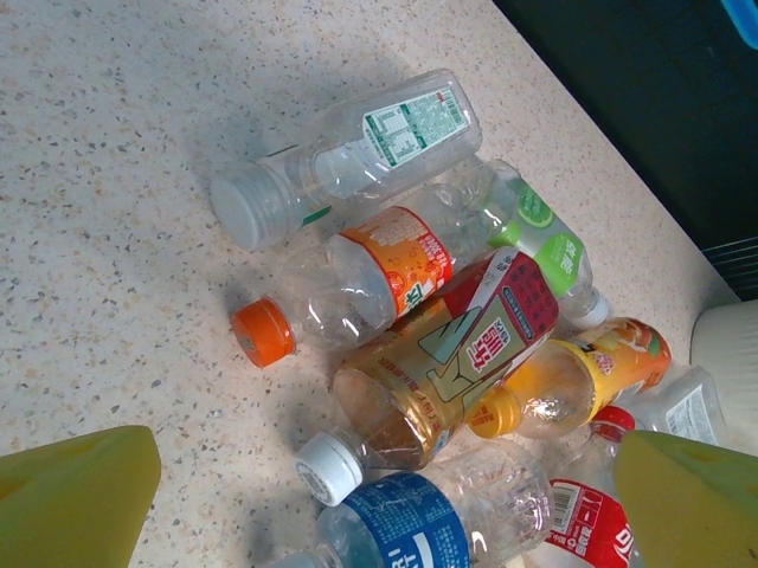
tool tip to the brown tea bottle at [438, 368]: 13.3cm.
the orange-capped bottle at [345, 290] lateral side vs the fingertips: Left.
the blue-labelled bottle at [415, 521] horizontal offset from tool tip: Right 1.4cm.
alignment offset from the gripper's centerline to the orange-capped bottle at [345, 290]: Left 2.0cm, down 3.0cm.
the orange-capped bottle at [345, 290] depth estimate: 22.0cm.
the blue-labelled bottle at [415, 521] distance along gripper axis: 6.7cm.
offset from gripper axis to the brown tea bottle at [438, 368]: Right 2.6cm, down 6.5cm.
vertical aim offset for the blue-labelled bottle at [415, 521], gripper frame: Down 11.5cm.
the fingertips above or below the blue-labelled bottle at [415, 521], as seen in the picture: Above.
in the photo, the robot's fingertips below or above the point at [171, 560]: Above.
